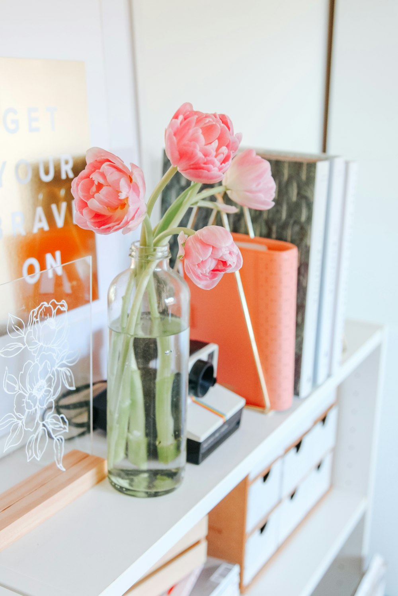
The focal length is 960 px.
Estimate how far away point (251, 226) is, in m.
1.068
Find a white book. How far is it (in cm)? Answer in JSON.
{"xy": [314, 277], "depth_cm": 106.1}
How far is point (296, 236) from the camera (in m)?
1.046
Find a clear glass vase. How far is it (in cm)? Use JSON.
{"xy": [148, 375], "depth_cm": 86.3}
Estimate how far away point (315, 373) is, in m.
1.115
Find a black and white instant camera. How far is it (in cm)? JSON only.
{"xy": [208, 405], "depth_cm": 98.4}
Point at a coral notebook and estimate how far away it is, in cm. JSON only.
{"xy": [264, 317], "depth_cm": 101.6}
